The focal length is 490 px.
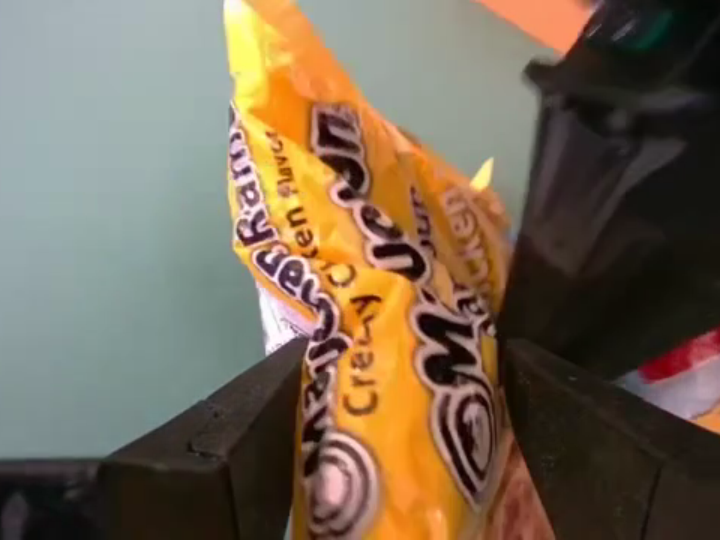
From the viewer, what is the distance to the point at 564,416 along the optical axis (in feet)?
0.26

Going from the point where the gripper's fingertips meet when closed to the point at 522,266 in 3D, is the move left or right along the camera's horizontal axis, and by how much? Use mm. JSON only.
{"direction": "right", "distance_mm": 26}

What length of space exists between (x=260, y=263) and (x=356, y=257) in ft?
0.07

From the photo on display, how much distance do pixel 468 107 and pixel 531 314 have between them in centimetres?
13.5

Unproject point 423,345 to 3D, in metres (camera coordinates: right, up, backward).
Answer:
(0.011, -0.014, -0.087)

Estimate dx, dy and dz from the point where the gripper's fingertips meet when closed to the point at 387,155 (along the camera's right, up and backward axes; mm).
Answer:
(-5, 46, -1)

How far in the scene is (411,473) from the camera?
0.08 m

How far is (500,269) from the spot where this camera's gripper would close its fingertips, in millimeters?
34

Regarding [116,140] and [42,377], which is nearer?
[42,377]

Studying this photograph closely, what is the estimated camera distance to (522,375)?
0.09 metres

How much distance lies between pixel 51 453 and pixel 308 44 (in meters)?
0.11

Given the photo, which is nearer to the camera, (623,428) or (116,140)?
(623,428)

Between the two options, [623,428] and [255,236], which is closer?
[623,428]

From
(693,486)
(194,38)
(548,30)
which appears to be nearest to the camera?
(693,486)

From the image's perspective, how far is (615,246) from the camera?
0.320ft

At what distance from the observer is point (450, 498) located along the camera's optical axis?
3.07 inches

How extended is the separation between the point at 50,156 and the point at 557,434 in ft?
0.51

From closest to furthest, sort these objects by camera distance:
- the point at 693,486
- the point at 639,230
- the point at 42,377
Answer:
the point at 693,486, the point at 639,230, the point at 42,377

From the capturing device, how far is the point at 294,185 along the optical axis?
0.327ft

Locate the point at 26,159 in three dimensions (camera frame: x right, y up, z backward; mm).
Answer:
(-99, 33, -145)

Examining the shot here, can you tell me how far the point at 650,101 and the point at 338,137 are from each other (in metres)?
0.06

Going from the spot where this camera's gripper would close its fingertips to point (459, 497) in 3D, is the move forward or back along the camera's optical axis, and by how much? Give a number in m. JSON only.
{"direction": "back", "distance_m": 0.030}

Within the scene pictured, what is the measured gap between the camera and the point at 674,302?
0.345 feet

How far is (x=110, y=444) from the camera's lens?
0.12 meters

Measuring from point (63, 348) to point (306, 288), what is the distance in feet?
0.24

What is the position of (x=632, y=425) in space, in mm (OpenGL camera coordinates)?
(38, -21, -66)

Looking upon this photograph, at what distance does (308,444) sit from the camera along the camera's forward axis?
8.4 cm
